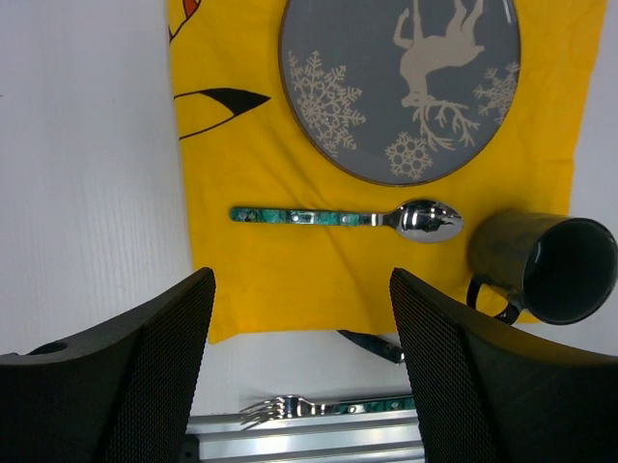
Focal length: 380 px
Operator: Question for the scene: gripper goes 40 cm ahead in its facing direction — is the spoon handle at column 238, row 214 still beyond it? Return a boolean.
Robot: false
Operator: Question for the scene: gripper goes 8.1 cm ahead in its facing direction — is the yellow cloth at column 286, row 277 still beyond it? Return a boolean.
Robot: true
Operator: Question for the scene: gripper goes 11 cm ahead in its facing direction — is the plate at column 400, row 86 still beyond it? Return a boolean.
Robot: true
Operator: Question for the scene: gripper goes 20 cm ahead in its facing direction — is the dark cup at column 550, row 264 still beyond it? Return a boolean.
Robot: false
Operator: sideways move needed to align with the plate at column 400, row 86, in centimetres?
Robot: 8.5 cm right or so.
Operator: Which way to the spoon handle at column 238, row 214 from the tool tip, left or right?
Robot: left
